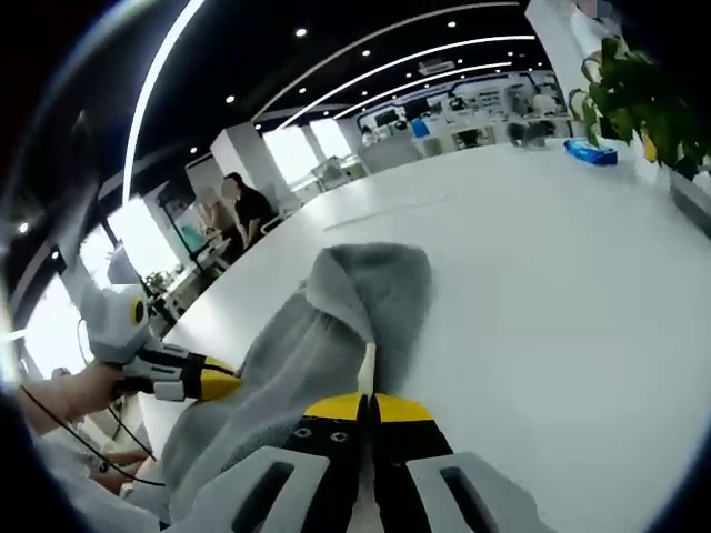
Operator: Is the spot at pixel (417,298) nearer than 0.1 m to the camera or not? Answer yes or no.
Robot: No.
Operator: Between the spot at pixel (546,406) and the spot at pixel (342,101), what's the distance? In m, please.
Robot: 7.09
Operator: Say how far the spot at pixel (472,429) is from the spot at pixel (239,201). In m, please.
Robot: 2.33
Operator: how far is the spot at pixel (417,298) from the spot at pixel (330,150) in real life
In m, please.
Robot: 6.20
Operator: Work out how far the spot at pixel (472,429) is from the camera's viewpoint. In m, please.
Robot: 0.10
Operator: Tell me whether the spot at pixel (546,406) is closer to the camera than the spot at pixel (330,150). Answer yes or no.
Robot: Yes.
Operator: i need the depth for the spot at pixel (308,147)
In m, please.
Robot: 4.98
